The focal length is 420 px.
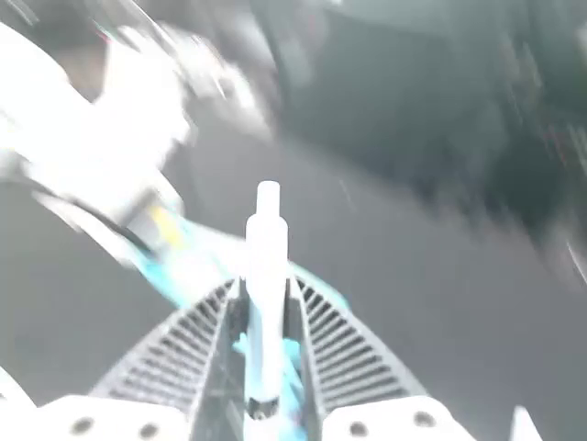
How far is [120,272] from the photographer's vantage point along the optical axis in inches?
17.31

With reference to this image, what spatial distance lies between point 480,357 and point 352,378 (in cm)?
34.4

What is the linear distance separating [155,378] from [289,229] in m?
0.410

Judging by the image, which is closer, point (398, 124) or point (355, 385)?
point (355, 385)

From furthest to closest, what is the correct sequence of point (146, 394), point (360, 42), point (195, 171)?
point (360, 42)
point (195, 171)
point (146, 394)

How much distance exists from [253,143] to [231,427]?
0.406 metres

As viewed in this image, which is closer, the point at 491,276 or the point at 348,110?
the point at 491,276

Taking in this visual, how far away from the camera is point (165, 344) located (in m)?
0.095

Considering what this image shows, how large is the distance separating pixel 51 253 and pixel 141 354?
430mm

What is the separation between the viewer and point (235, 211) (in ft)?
1.682

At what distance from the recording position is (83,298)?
41.4 centimetres

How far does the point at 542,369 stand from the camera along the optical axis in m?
0.369

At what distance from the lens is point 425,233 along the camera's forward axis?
493 mm

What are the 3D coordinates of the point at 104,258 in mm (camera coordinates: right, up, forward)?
(-199, -47, 452)

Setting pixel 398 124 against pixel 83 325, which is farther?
pixel 398 124

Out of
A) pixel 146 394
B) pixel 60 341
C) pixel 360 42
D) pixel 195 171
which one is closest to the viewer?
pixel 146 394

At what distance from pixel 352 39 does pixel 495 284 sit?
0.508 m

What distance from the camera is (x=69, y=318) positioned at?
39.6 cm

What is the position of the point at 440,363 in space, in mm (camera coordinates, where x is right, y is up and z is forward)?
(136, -132, 372)

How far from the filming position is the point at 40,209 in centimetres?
50.7

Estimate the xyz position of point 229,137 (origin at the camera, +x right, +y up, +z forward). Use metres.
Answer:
(-0.089, 0.118, 0.636)

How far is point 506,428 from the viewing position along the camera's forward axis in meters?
0.331

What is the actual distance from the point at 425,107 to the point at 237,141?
1.288 feet
